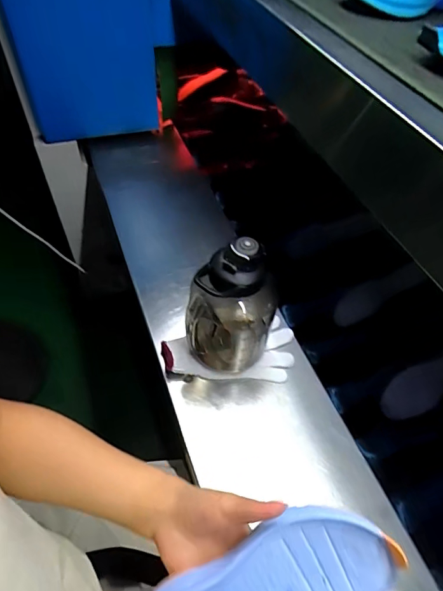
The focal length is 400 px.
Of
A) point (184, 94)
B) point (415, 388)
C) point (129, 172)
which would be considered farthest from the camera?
point (184, 94)

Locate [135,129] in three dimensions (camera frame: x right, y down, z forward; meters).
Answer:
(-0.239, -0.460, 1.119)

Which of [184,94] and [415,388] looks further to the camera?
[184,94]

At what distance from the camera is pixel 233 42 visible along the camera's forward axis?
0.704 metres

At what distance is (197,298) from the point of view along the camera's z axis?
0.550 meters

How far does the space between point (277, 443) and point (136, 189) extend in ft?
2.349

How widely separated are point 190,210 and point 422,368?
2.201 feet

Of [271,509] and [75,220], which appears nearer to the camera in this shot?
[271,509]

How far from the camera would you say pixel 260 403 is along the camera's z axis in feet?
2.042

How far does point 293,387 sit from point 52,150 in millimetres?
848

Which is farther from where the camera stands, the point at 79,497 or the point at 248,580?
the point at 79,497

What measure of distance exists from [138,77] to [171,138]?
0.793 ft

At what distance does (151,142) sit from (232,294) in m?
0.747

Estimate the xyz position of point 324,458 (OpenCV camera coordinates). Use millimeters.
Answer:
(150, 238, 564)

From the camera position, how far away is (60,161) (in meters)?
1.053

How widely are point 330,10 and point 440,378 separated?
1.936 feet

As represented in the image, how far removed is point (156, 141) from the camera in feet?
3.659

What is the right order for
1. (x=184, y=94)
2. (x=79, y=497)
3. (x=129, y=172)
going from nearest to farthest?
(x=79, y=497) → (x=129, y=172) → (x=184, y=94)

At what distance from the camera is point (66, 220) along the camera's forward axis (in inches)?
47.86

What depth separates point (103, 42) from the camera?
2.311 feet

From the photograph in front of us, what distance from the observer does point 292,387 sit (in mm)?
634

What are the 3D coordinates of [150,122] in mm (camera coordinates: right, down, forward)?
(-202, -492, 1149)

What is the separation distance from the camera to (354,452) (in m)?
0.574
